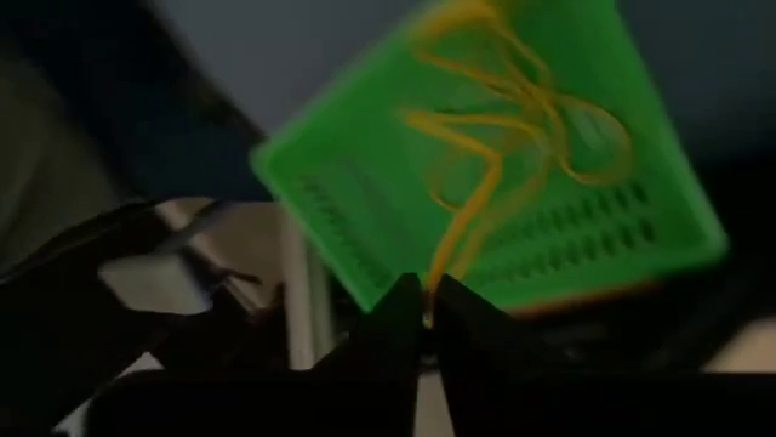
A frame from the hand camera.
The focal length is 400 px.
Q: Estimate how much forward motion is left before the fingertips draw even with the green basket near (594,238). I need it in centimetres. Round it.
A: Looks like 5 cm.
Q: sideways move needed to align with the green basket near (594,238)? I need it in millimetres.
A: For the green basket near (594,238): 73 mm right.
